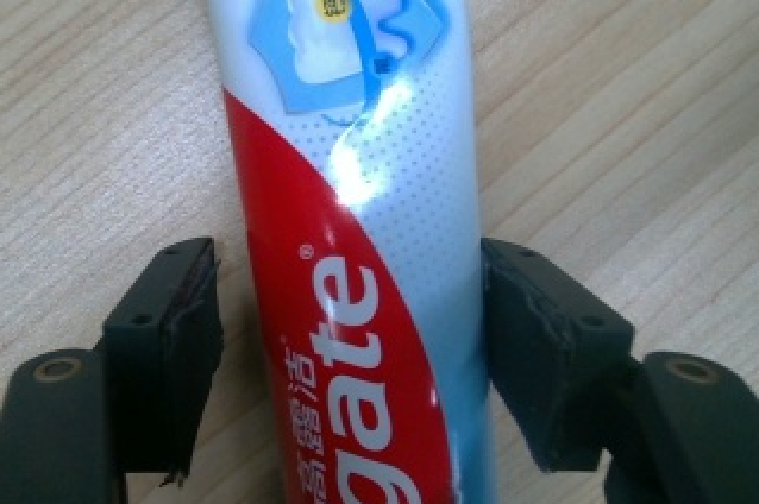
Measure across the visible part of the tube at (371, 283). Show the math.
Real size ≈ 3.5 cm
Edges: (257, 290), (480, 277)
Size in the image = √((480 - 257)² + (290 - 277)²) = 223 px
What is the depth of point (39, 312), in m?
0.10
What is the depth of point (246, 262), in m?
0.11
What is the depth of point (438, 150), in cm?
7.3
